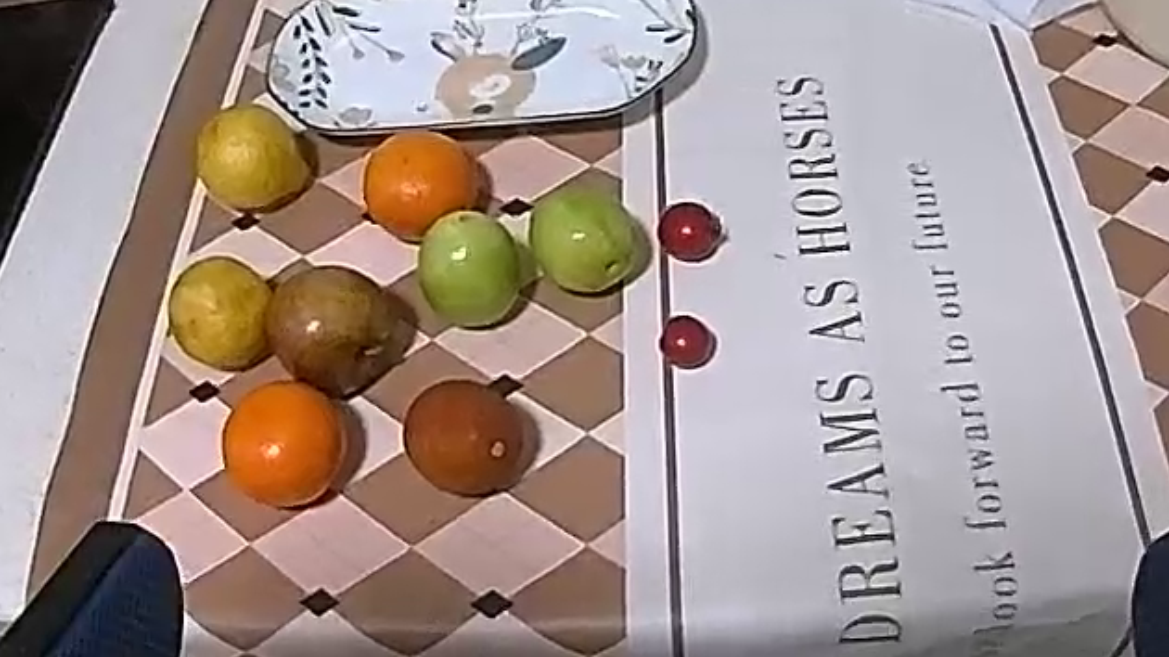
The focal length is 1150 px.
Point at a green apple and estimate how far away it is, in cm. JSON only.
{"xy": [587, 236], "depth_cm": 59.7}
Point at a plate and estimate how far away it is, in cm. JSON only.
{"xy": [503, 43], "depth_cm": 75.0}
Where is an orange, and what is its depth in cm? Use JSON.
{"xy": [422, 177], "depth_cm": 63.4}
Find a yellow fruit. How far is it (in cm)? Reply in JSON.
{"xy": [216, 303], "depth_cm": 57.1}
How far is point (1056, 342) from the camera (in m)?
0.582
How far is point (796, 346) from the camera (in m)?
0.591
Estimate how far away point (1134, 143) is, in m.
0.672
